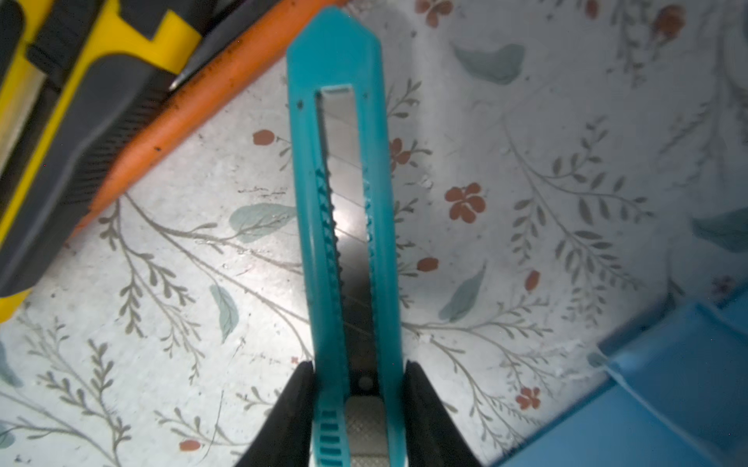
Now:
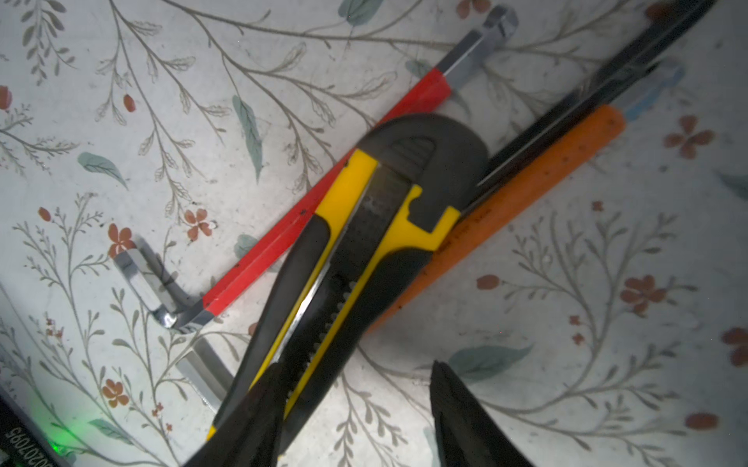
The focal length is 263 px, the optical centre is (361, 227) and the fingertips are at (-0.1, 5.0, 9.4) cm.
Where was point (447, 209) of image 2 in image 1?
[168, 13]
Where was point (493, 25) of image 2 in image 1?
out of view
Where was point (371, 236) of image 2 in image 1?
[75, 32]
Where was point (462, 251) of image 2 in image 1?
[225, 92]
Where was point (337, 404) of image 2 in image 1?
[117, 268]
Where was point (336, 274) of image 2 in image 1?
[46, 82]
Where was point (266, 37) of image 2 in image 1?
out of view
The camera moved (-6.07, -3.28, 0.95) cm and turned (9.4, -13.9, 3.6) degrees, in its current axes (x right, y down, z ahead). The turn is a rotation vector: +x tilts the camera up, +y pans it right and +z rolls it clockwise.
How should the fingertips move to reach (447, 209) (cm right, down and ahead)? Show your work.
In image 1: (168, 13)
Lens distortion: small
Without the rotation = (168, 13) rotated by (-9.4, 13.9, -3.6) degrees = (257, 105)
Shift in x = 257 - 447 = -190 px
Pixels from centre = 257 - 361 = -104 px
Depth = (focal length * move right - pixels from centre * move ahead) / shift = (263 * (-6.07) - (-104) * 0.95) / (-190) = (-1596.41 - (-98.8)) / (-190) = -1497.61 / (-190) = 7.9 cm
Right of the camera = (x - centre x) * depth / focal length = (447 - 361) * 7.9 / 263 = 2.6 cm
Down from the camera = (y - centre y) * depth / focal length = (209 - 227) * 7.9 / 263 = -0.5 cm
Offset = (right, down, depth) - fingertips = (2.6, -0.5, 7.9) - (-0.1, 5.0, 9.4) = (2.7, -5.5, -1.5) cm
Between the fingers? no
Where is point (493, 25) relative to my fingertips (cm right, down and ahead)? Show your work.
In image 1: out of view, so can't triangulate
Depth by eye: about 8.5 cm
Right of the camera: about 4.3 cm
Down from the camera: about -6.2 cm
Offset = (right, down, depth) - fingertips = (4.3, -6.2, 8.5) - (-0.1, 5.0, 9.4) = (4.4, -11.2, -0.9) cm
Between the fingers? no
